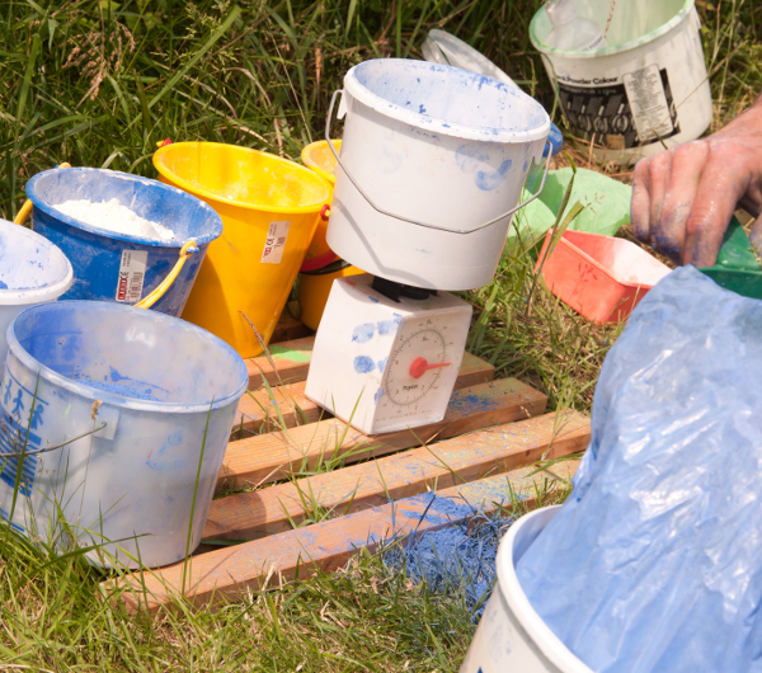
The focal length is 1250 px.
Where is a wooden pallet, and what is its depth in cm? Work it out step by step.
Location: (352, 478)
Opposite edges: (108, 584), (577, 413)
Size in the image = √((577 - 108)² + (584 - 413)²) = 499 px
Actual size ≈ 54.7 cm
Depth = focal length · actual size / size in the image = 1250 · 54.7 / 499 = 137.0 cm
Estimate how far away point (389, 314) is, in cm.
137.4
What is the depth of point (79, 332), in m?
1.218
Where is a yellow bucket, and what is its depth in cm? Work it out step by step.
Location: (248, 234)
Opposite edges: (240, 147), (253, 356)
Size in the image = √((253 - 240)² + (356 - 147)²) = 209 px
Actual size ≈ 24.5 cm
Depth = focal length · actual size / size in the image = 1250 · 24.5 / 209 = 146.5 cm
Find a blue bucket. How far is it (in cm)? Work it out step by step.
Location: (123, 252)
Opposite edges: (27, 193), (200, 267)
Size in the image = √((200 - 27)² + (267 - 193)²) = 188 px
Actual size ≈ 19.7 cm
Depth = focal length · actual size / size in the image = 1250 · 19.7 / 188 = 131.0 cm
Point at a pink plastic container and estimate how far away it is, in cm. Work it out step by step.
Location: (600, 274)
Opposite edges: (537, 262), (655, 283)
Size in the image = √((655 - 537)² + (283 - 262)²) = 120 px
Actual size ≈ 17.1 cm
Depth = focal length · actual size / size in the image = 1250 · 17.1 / 120 = 178.1 cm
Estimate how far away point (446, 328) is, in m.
1.429
